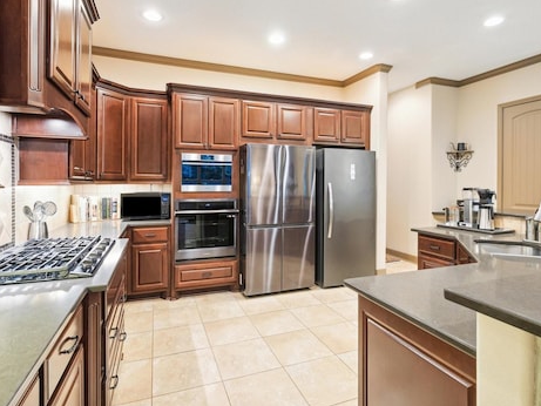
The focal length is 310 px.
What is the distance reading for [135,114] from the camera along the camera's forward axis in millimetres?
3414

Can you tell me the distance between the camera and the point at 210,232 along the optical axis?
3.53 meters

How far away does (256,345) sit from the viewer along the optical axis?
98.8 inches

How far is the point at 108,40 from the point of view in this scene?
3348mm

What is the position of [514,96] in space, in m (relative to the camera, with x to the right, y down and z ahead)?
(3.27, -1.43, 4.14)

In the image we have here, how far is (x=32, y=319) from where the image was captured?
1009 mm

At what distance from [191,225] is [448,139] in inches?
162

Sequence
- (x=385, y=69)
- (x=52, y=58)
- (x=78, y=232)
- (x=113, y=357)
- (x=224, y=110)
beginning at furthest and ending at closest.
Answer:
(x=385, y=69) → (x=224, y=110) → (x=78, y=232) → (x=113, y=357) → (x=52, y=58)

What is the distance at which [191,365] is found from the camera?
7.31 feet

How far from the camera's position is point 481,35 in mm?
3360

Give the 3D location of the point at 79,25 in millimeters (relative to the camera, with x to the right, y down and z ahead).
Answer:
(-1081, -1006, 1653)

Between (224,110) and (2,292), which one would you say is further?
(224,110)

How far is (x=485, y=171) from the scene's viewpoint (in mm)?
4542

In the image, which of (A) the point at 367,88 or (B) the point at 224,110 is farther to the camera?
(A) the point at 367,88

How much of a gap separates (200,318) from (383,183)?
9.57 feet

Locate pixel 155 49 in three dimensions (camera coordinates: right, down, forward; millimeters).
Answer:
(-1398, -1864, 3594)

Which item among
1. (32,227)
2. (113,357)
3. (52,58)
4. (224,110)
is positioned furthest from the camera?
(224,110)

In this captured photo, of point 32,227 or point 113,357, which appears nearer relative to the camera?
point 113,357

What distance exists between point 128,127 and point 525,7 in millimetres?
4124

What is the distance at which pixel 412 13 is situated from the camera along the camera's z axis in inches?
114

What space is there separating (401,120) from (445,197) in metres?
1.46

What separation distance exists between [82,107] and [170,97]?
176 cm

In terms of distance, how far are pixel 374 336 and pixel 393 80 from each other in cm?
451
